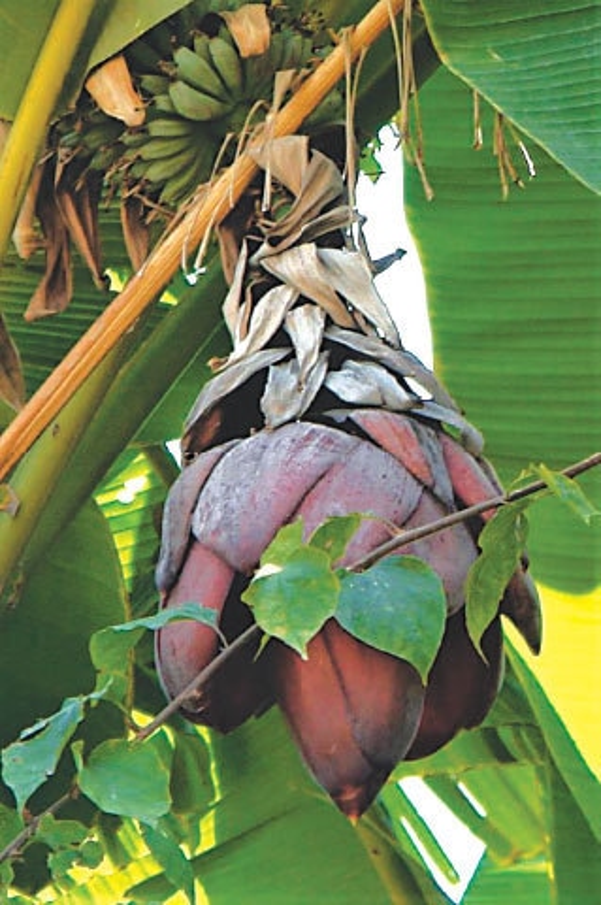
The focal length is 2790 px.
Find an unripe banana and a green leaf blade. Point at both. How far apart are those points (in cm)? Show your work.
Unripe banana: at (162, 166), depth: about 249.8 cm
Green leaf blade: at (494, 566), depth: about 189.4 cm
Difference in the image plane: about 41.9 cm
Depth difference = 249.8 - 189.4 = 60.4 cm
Straight-line distance = sqrt(difference in the image plane^2 + depth difference^2) = sqrt(41.9^2 + 60.4^2) = 73.5 cm
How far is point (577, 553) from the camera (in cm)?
275.9
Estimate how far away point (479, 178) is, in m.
2.911
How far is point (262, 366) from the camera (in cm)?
210.5
